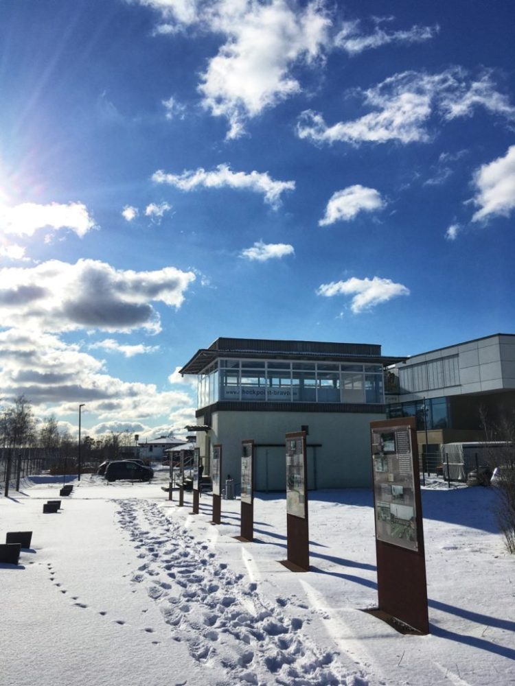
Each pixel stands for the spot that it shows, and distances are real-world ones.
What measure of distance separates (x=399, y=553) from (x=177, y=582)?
3.39 metres

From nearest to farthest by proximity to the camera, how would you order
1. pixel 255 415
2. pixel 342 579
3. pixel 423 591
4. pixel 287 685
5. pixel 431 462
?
pixel 287 685 → pixel 423 591 → pixel 342 579 → pixel 255 415 → pixel 431 462

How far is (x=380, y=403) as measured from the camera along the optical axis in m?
30.0

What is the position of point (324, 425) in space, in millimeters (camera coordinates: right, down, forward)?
(3459, 4275, 28781)

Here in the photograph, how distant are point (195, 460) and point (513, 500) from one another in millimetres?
11631

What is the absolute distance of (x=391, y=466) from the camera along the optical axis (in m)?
6.15

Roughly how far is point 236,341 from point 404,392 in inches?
1315

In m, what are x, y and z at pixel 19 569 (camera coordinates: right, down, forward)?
(-3.71, 3.52, 8.68)

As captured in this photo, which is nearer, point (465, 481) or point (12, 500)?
point (12, 500)

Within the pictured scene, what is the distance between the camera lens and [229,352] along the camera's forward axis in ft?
92.7

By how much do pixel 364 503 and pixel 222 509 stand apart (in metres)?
5.49

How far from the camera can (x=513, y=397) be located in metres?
48.4

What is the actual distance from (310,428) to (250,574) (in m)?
20.6

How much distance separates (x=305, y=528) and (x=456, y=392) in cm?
4470

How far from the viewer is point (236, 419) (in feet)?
90.7

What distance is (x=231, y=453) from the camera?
2766 centimetres

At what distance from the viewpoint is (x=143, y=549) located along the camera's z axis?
1051cm

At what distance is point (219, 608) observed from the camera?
640cm

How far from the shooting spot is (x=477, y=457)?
98.4ft

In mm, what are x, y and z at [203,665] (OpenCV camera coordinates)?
(-458, 2742, 4738)

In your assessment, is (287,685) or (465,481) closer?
(287,685)

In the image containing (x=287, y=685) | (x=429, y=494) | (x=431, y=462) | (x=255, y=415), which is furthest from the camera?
(x=431, y=462)

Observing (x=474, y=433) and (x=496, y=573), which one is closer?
(x=496, y=573)
